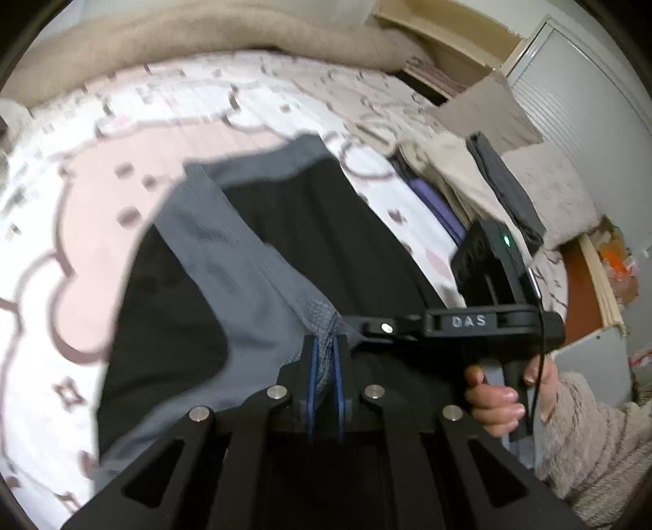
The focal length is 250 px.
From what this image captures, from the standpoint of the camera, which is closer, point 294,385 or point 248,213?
point 294,385

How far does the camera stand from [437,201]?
33.5 centimetres

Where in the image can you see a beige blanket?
(195, 36)

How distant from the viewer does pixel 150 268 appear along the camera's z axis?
0.160 meters

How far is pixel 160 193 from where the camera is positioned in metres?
0.208

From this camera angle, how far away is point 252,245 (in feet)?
0.620

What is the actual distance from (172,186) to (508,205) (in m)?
0.433

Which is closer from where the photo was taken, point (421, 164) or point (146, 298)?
point (146, 298)

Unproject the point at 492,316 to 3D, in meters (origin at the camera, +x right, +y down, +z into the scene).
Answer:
(0.091, 0.021, 0.111)

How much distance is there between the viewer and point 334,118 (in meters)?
0.420

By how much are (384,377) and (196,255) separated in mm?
175

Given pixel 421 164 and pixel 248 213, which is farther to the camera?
pixel 421 164

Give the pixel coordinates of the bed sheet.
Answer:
[102, 171]

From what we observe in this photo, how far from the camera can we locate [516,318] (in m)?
0.108

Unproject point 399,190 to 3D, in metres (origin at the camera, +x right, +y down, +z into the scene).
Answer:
(0.114, -0.133, 0.348)

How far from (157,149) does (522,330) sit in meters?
0.397

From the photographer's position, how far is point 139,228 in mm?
181

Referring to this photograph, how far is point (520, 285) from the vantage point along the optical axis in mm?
136

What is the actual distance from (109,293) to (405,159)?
41.8cm
